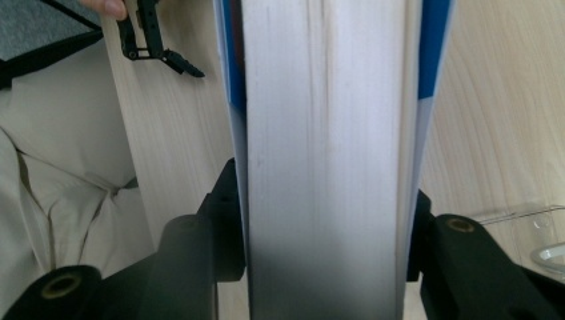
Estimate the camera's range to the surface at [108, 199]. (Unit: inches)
16.2 inches

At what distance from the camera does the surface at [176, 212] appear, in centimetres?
30.5 centimetres

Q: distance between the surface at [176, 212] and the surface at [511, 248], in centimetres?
34.9 centimetres

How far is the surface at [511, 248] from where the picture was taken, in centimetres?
29.5 centimetres

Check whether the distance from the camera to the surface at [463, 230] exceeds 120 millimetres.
no

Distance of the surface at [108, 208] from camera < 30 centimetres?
no

